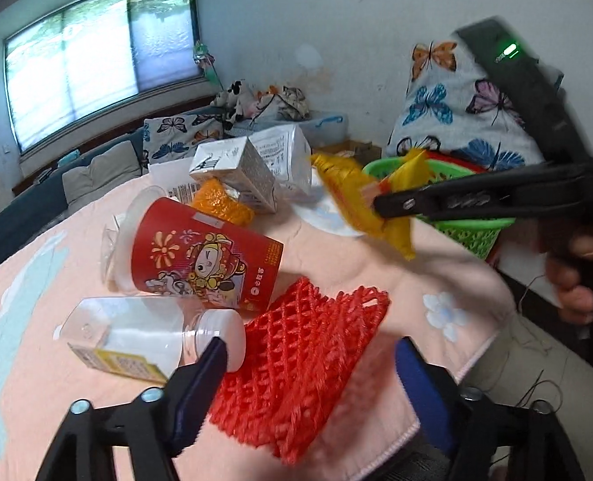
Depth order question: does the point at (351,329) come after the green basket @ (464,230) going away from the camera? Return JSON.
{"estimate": false}

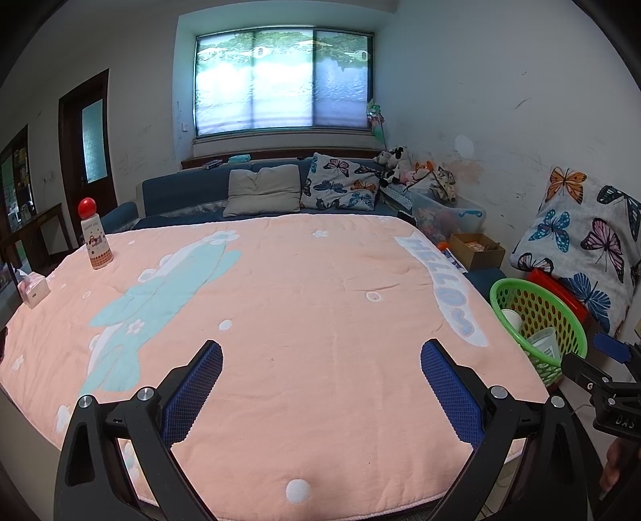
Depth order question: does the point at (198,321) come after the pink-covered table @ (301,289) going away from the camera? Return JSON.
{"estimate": false}

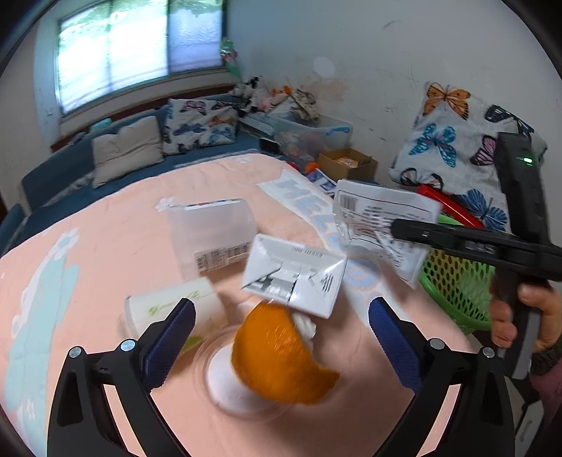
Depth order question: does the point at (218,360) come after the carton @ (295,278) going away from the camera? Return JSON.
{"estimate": true}

